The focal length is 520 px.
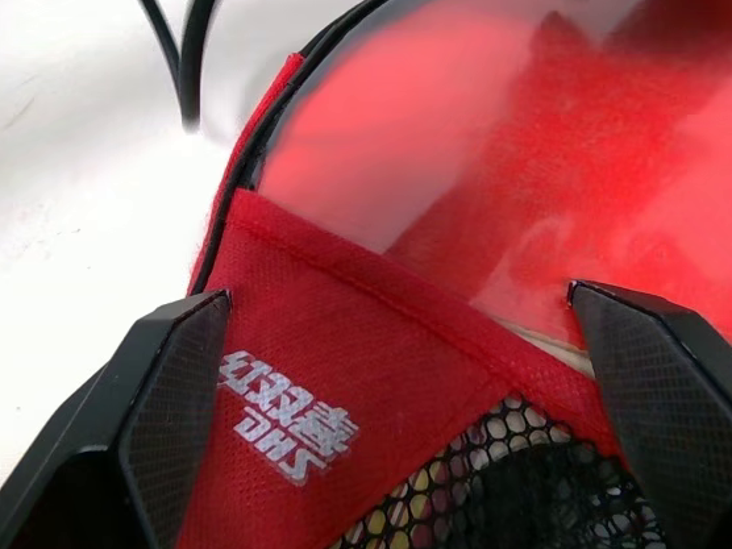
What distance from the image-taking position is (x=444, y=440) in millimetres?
95

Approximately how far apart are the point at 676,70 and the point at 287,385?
0.113 m

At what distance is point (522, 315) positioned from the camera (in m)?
0.105

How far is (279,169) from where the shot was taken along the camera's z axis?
0.123 metres

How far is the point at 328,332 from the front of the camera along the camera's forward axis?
0.344ft

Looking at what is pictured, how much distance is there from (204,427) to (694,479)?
70 millimetres

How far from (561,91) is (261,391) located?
9.6 cm

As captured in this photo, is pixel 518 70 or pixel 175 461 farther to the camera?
pixel 518 70

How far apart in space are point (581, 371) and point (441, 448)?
0.029 metres

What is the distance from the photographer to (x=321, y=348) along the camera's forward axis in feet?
0.338

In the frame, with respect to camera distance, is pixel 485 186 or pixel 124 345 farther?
pixel 485 186

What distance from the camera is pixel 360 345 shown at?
103mm

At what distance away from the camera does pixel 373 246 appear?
0.114 meters

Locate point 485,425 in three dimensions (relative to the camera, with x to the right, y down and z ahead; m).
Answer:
(0.022, 0.028, 0.096)

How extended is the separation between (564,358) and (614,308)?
0.054ft

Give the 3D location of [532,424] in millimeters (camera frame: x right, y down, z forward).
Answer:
(30, 27, 95)

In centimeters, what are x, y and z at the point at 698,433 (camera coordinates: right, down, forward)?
(4.3, 2.1, 6.8)

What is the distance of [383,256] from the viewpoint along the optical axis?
0.357 ft

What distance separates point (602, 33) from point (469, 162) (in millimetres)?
47

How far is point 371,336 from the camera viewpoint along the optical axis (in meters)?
0.104

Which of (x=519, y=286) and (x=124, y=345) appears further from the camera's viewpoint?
(x=519, y=286)
